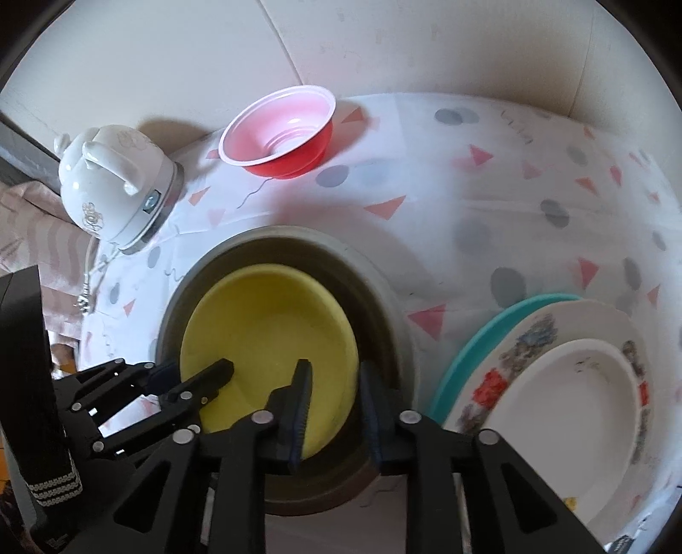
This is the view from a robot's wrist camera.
Q1. Find the distance between the spot at pixel (430,256) and the camera.
A1. I'd say 7 inches.

Q2. What's the camera depth reading for the spot at pixel (295,86)?
A2. Roughly 9 inches from the viewpoint.

Q3. How far away from the viewer does the spot at pixel (434,97) sit?
A3. The spot at pixel (434,97) sits about 9 inches away.

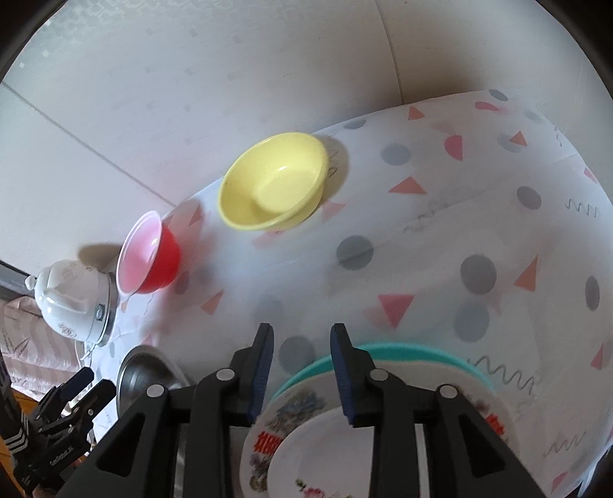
Q4. Find the distance between the spot at pixel (274,446) and the camera.
A4. I'd say 5 inches.

Q5. What's the camera depth reading for the spot at pixel (304,194)?
A5. Roughly 9 inches from the viewpoint.

Q6. How far away from the viewer does the spot at pixel (389,333) sit?
A6. The spot at pixel (389,333) sits about 6 inches away.

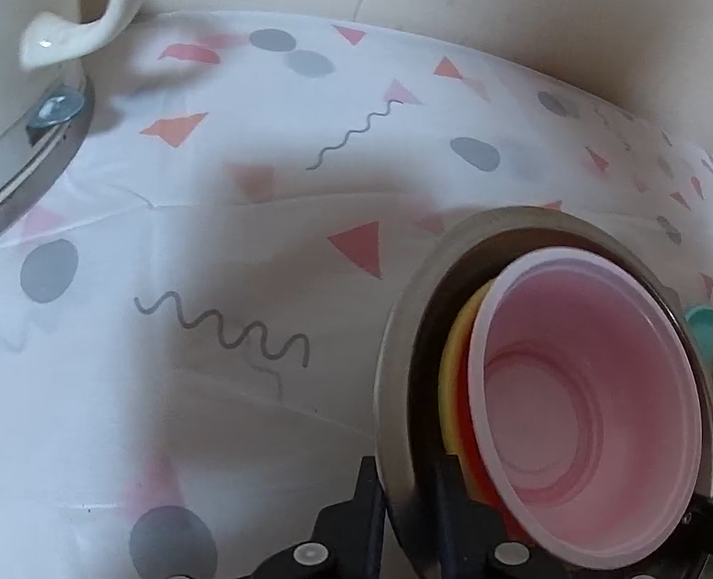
Q7. Find the distance between the spot at pixel (679,101) and the camera.
A7. I'd say 16 inches.

Q8. What's the camera depth reading for the spot at pixel (173,555)?
A8. Roughly 4 inches from the viewpoint.

Q9. How far away from the viewer does the spot at pixel (379,293) sit?
A9. The spot at pixel (379,293) sits about 7 inches away.

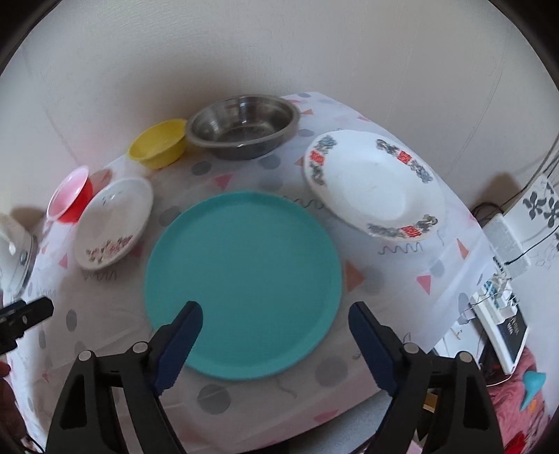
Q10. Find the distance between the spot at pixel (359,262) and the camera.
A10. I'd say 9 inches.

Q11. What's the camera depth reading for the spot at pixel (304,287)?
A11. Roughly 8 inches from the viewpoint.

Q12. How far away from the viewer does the spot at pixel (244,180) sit?
A12. The spot at pixel (244,180) sits about 12 inches away.

